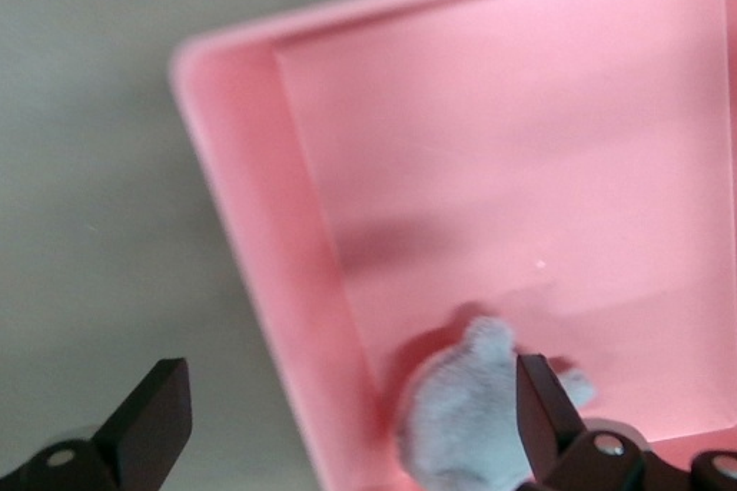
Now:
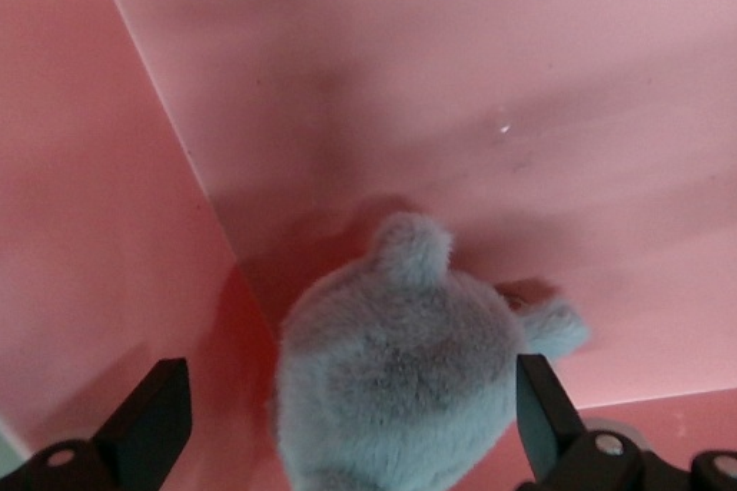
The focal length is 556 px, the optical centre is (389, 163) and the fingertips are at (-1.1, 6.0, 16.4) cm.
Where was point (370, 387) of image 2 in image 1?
[476, 420]
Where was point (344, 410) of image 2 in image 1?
[461, 434]
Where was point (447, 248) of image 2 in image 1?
[511, 338]
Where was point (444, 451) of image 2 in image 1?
[517, 459]
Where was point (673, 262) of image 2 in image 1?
[645, 346]
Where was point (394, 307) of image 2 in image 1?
[484, 373]
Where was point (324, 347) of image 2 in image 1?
[445, 398]
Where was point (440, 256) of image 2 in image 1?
[508, 343]
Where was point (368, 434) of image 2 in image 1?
[476, 448]
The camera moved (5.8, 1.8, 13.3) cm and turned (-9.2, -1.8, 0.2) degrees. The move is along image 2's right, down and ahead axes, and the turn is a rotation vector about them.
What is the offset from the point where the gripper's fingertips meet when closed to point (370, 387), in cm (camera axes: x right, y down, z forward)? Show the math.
In image 1: (476, 420)
Lens distortion: small
Corrected for the turn = (476, 420) rotated by (9.2, 1.8, -0.2) degrees = (489, 319)
Shift in x = 489 - 370 = 119 px
Pixels from centre = 489 - 389 = 100 px
Depth = (focal length * move right - pixels from centre * move ahead) / shift = (556 * 5.8 - 100 * 13.3) / 119 = (3224.8 - 1330) / 119 = 1894.8 / 119 = 15.9 cm
Right of the camera = (x - centre x) * depth / focal length = (370 - 389) * 15.9 / 556 = -0.5 cm
Down from the camera = (y - centre y) * depth / focal length = (387 - 163) * 15.9 / 556 = 6.4 cm
Offset = (right, down, depth) - fingertips = (-0.5, 6.4, 15.9) - (-1.1, 6.0, 16.4) = (0.6, 0.4, -0.5) cm
Between the fingers? yes
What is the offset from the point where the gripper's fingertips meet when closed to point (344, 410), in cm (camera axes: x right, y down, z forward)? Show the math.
In image 1: (461, 434)
Lens distortion: small
Corrected for the turn = (461, 434) rotated by (9.2, 1.8, -0.2) degrees = (475, 331)
Shift in x = 475 - 344 = 131 px
Pixels from centre = 475 - 389 = 86 px
Depth = (focal length * move right - pixels from centre * move ahead) / shift = (556 * 5.8 - 86 * 13.3) / 131 = (3224.8 - 1143.8) / 131 = 2081 / 131 = 15.9 cm
Right of the camera = (x - centre x) * depth / focal length = (344 - 389) * 15.9 / 556 = -1.3 cm
Down from the camera = (y - centre y) * depth / focal length = (410 - 163) * 15.9 / 556 = 7.1 cm
Offset = (right, down, depth) - fingertips = (-1.3, 7.1, 15.9) - (-1.1, 6.0, 16.4) = (-0.2, 1.1, -0.5) cm
Between the fingers? maybe
